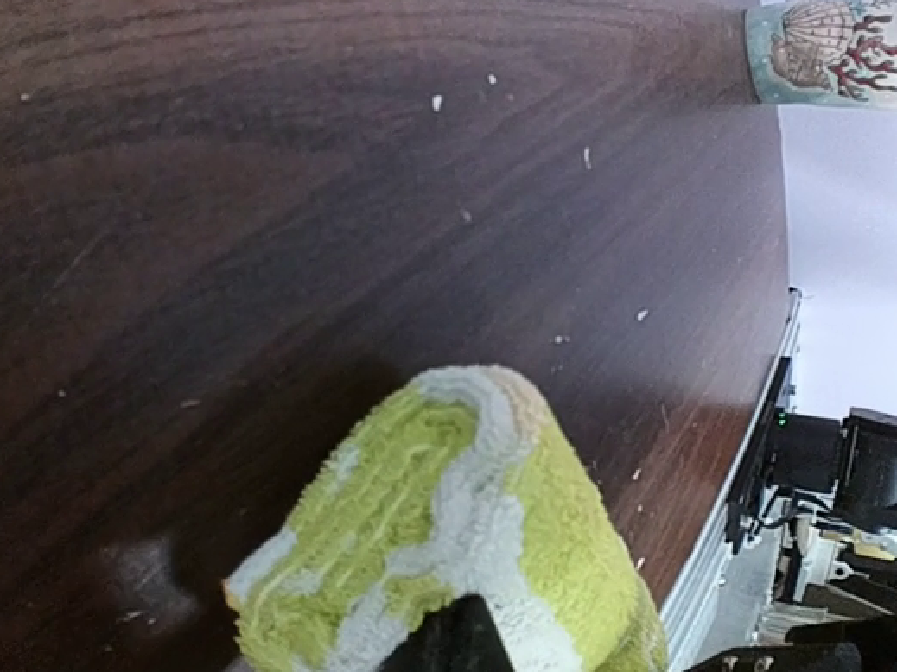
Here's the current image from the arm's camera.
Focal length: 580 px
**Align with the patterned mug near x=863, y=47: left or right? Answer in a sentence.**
That's right.

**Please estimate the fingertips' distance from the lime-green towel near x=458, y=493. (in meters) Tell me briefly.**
Around 0.029 m, I'd say.

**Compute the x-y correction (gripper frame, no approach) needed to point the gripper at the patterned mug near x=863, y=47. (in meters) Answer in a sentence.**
Shift 0.268 m right and 0.132 m up.

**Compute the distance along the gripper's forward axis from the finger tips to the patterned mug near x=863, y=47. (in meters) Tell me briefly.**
0.267 m or so.

